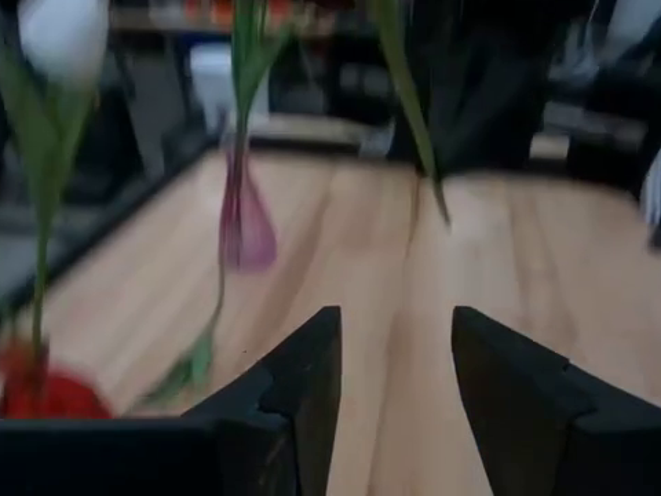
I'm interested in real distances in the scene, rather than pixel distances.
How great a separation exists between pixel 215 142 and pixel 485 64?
0.698 metres

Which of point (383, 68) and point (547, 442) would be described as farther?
point (383, 68)

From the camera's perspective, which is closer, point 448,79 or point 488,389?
point 488,389

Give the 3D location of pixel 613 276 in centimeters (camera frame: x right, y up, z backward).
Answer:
(34.0, -3.4, -51.2)

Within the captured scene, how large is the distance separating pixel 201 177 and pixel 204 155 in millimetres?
92

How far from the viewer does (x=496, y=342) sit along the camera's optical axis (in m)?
0.082

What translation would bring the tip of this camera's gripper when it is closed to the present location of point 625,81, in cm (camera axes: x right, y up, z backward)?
(12.4, 10.0, -9.5)

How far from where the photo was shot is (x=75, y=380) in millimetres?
320

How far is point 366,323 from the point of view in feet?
1.512

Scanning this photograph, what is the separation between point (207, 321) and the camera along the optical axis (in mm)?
471

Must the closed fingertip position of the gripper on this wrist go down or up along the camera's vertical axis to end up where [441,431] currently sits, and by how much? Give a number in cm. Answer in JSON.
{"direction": "down", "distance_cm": 12.9}

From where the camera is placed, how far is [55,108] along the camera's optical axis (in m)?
0.234

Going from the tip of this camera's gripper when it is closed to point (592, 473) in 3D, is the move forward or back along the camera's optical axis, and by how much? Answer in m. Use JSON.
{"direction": "back", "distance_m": 0.057}

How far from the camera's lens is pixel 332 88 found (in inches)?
10.90

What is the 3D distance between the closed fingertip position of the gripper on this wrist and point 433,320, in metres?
0.369

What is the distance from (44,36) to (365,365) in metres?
0.333

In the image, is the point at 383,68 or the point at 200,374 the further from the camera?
the point at 200,374

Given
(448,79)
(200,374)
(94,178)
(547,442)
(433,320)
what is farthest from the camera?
(94,178)

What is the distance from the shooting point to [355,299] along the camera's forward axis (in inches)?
19.40

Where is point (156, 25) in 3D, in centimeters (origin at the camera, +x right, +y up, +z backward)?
(-107.7, 138.2, -283.9)

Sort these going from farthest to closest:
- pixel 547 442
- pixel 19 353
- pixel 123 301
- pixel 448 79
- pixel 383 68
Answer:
pixel 123 301, pixel 19 353, pixel 383 68, pixel 448 79, pixel 547 442

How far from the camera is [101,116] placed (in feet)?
7.727

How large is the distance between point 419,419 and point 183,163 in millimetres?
598

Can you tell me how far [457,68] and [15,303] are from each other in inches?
19.83

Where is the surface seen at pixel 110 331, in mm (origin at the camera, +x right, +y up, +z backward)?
(-222, -85, -464)

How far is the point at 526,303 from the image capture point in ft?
1.566
